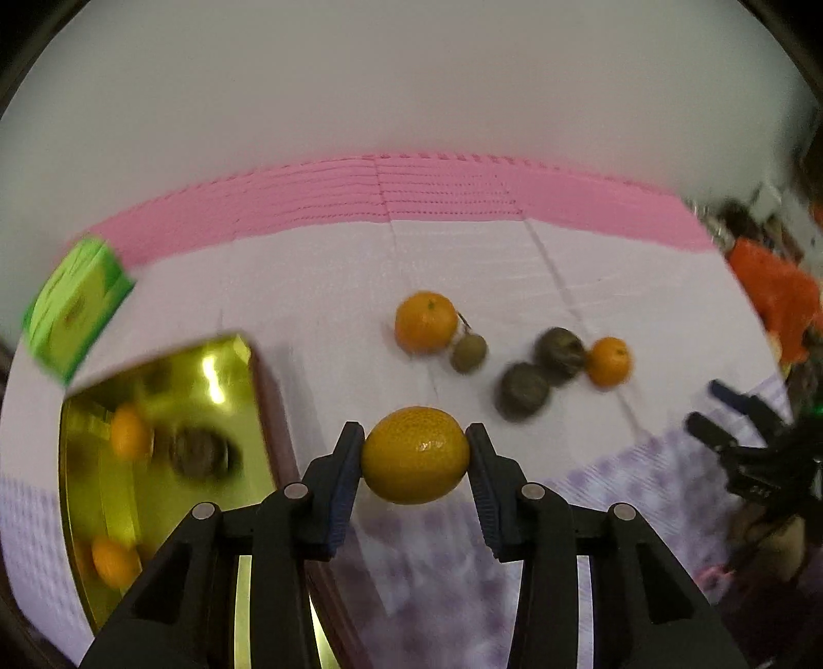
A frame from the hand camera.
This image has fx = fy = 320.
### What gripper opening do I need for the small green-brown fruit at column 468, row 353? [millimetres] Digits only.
30

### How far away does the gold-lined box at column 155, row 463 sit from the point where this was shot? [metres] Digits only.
0.167

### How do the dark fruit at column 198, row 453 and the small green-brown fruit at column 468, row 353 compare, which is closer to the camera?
dark fruit

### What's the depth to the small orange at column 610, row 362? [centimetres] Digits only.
21.5

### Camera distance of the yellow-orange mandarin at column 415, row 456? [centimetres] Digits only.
9.9

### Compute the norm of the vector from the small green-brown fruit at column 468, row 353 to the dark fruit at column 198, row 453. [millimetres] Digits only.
192

